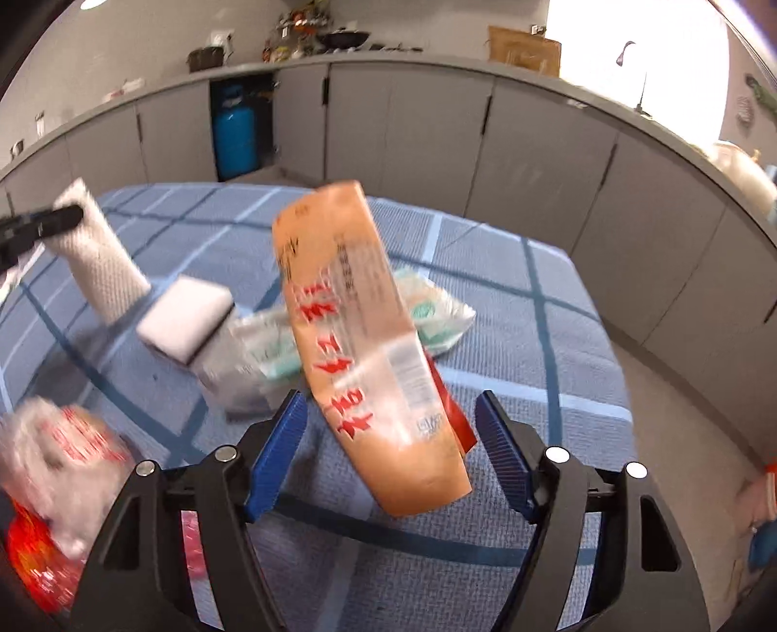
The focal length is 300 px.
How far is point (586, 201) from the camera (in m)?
0.747
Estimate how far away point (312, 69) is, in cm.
106.3
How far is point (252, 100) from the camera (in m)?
1.329
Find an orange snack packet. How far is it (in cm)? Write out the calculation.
Location: (350, 302)
Edge pixels: (306, 381), (417, 331)
Size in the image = √((417 − 306)² + (381 − 331)²) = 122 px
Real size ≈ 5.0 cm
Depth = focal length × real size / size in the image = 300 × 5.0 / 122 = 12.3 cm
